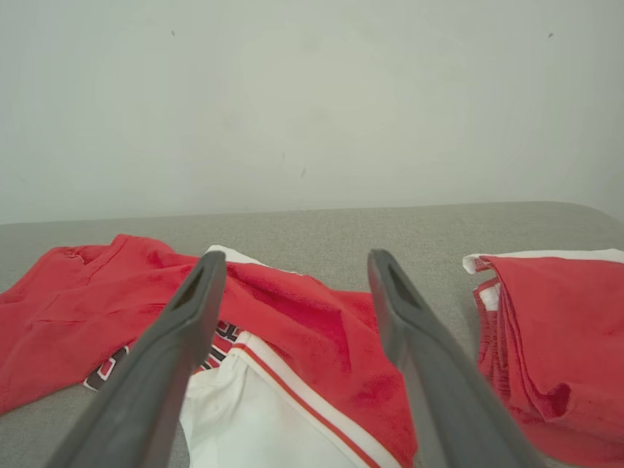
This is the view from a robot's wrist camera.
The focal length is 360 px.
the folded cloth located at <573, 341> camera range - 229 millimeters.
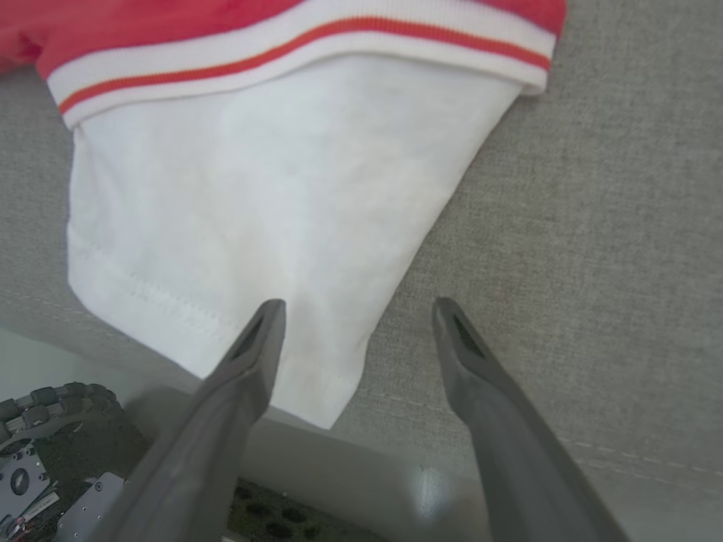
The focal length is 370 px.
the soft white sleeve located at <251, 203> camera range - 109 millimeters.
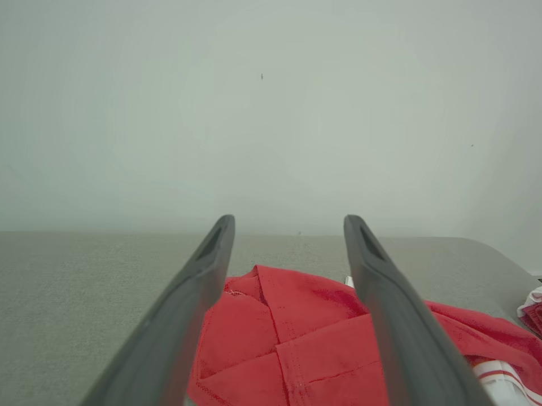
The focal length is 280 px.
pixel <413, 31> camera range - 499 millimeters.
